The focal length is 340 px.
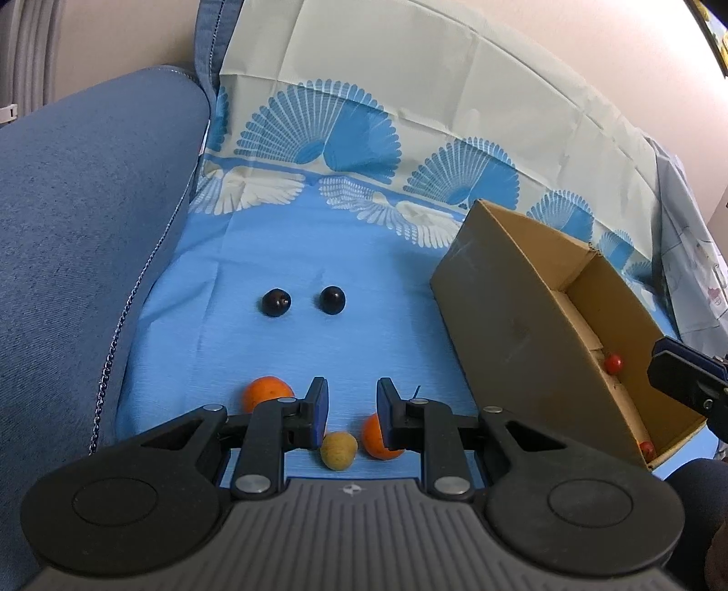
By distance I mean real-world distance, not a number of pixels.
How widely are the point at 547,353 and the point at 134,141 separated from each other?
0.388 m

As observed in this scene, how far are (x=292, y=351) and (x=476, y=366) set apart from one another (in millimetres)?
185

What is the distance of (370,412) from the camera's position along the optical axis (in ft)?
0.910

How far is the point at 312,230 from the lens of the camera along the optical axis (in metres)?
0.432

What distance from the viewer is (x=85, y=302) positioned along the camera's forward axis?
0.146 m

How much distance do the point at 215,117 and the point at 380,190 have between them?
0.308 m

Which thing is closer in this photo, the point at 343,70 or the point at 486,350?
the point at 486,350

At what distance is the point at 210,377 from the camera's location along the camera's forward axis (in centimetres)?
24.8

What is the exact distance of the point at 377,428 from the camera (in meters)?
0.238

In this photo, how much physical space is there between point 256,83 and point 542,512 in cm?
55.1

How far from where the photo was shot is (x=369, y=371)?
31.0 centimetres

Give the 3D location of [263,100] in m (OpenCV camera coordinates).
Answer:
(-0.138, -0.307, 0.432)

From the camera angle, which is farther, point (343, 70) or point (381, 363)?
point (343, 70)

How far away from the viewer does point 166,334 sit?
0.254 meters

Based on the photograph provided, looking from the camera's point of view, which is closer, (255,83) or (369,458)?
(369,458)

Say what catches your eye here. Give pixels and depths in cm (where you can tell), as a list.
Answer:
- cardboard box [523, 318]: 28.1 cm
- pale yellow-green fruit [337, 450]: 22.0 cm
- blue patterned cloth [386, 282]: 41.6 cm
- stem [379, 437]

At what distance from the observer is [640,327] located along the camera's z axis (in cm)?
36.7

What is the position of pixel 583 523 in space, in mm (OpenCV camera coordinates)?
(41, 39, 40)
